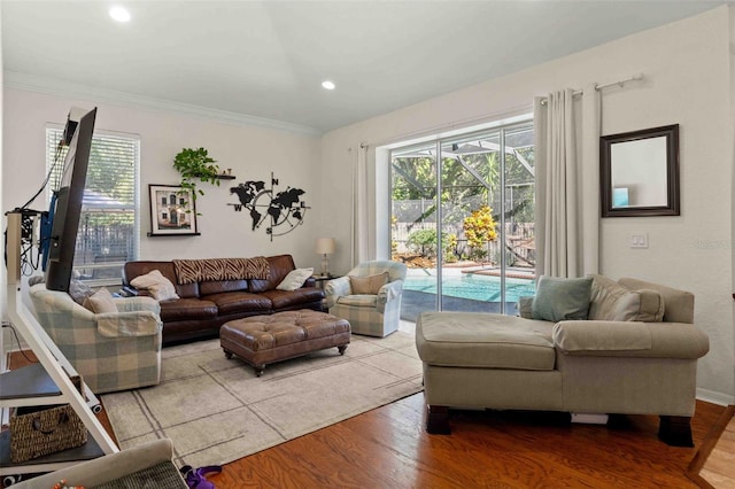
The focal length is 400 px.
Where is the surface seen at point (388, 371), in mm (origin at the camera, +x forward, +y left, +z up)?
(3453, -181, -1083)

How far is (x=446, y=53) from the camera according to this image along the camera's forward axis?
3662 millimetres

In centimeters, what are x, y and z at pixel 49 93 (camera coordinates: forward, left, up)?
(428, 336, 160)

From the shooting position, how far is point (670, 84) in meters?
3.08

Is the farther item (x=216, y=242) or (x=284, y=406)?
(x=216, y=242)

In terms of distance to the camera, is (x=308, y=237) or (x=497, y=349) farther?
(x=308, y=237)

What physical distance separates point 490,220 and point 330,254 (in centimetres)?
265

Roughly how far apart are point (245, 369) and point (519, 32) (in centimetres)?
363

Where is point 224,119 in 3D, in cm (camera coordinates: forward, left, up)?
(547, 193, 168)

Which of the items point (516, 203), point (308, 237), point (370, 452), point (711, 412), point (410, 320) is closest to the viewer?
point (370, 452)

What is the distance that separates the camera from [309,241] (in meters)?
6.49

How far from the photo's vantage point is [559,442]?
7.57ft

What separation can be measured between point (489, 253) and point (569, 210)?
1213 mm

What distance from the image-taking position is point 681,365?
89.4 inches

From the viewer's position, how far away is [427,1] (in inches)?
114

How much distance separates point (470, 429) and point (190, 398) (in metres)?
1.94

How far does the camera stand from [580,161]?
357 cm

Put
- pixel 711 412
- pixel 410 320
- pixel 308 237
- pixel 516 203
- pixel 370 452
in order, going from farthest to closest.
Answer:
pixel 308 237 > pixel 410 320 > pixel 516 203 > pixel 711 412 > pixel 370 452

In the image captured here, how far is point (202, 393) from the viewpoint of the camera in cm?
300

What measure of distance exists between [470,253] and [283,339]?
253 centimetres

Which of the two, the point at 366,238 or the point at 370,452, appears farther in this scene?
the point at 366,238

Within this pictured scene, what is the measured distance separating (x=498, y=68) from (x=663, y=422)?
3.23 metres

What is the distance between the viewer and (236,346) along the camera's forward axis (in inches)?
138
